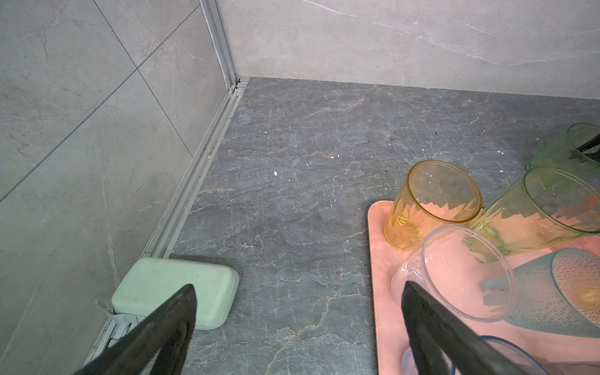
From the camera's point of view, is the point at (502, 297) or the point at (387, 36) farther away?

The point at (387, 36)

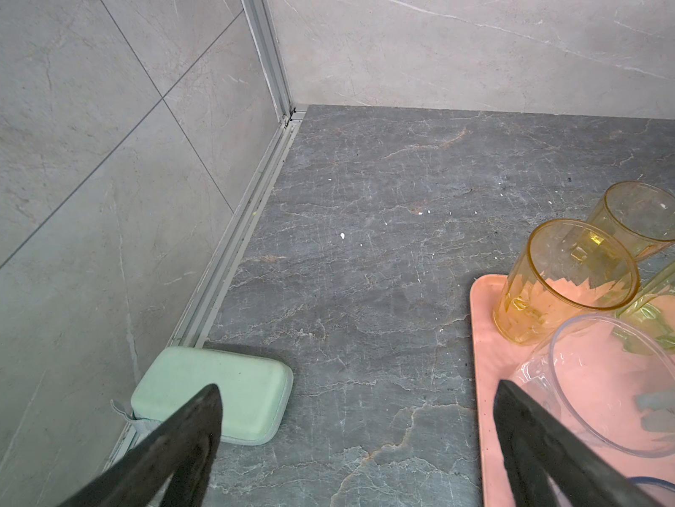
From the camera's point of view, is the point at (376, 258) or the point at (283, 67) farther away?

The point at (283, 67)

